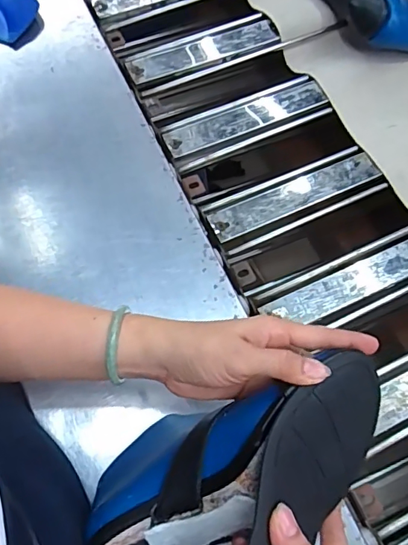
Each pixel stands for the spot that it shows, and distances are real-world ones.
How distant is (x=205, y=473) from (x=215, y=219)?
0.316 metres

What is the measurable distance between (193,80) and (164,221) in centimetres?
25.7

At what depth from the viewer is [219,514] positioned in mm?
348

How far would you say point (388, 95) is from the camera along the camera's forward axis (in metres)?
0.688

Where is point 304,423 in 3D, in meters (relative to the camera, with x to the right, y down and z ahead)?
(0.066, 0.100, 0.325)

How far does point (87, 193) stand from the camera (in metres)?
0.554

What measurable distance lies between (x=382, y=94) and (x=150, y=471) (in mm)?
596

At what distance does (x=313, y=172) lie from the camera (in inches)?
24.82

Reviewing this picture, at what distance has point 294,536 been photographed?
304mm

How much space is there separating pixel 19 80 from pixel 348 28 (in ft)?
1.650

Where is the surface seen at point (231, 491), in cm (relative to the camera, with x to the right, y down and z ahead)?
(1.9, 15.3, 34.4)

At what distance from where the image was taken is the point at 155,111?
0.663 meters

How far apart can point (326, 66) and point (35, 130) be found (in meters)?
0.444

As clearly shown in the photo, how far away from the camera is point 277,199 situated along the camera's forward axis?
608mm

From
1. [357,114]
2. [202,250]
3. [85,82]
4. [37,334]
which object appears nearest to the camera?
[37,334]

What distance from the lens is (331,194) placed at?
2.029 ft

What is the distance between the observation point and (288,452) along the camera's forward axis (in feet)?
1.048

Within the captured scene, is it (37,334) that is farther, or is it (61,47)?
(61,47)

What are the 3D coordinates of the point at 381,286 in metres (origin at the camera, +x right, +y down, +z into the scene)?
(0.214, 0.017, 0.585)

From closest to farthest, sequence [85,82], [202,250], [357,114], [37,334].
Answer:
1. [37,334]
2. [202,250]
3. [85,82]
4. [357,114]

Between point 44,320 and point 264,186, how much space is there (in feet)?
1.194

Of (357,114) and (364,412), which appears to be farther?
(357,114)

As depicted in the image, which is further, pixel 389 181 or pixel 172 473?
pixel 389 181
